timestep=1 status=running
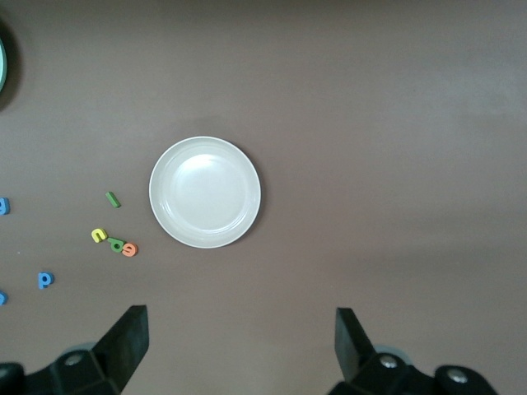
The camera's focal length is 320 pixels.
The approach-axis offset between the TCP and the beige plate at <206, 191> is 424 mm.
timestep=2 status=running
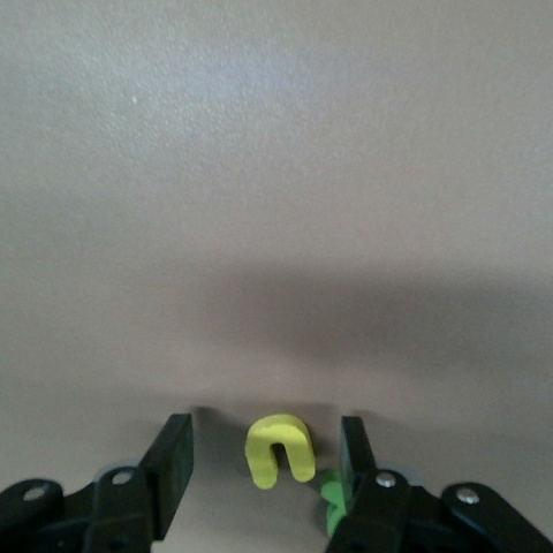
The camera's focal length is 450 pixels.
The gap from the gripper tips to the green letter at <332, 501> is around 32 mm.
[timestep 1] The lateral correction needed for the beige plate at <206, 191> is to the left.
